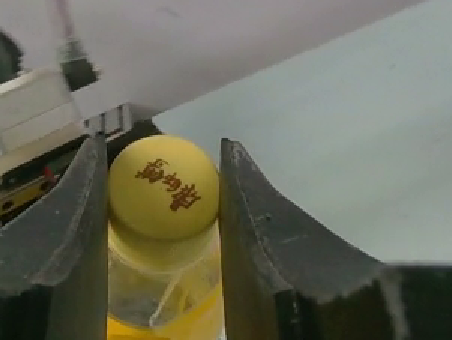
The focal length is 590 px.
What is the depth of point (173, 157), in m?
0.132
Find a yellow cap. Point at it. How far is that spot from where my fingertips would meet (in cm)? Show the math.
Where the fingertips would meet: at (170, 150), depth ~ 14.9 cm
Yellow cap: at (162, 178), depth ~ 13.0 cm
Forward = object depth - fingertip depth = 13.0 - 14.9 = -1.9 cm
Right of the fingertips ~ -0.1 cm
Down from the fingertips ~ 0.4 cm
Total distance = sqrt(forward**2 + right**2 + down**2) = sqrt((-1.9)**2 + (-0.1)**2 + 0.4**2) = 1.9 cm
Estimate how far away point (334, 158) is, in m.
0.666
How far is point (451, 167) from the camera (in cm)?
58.9
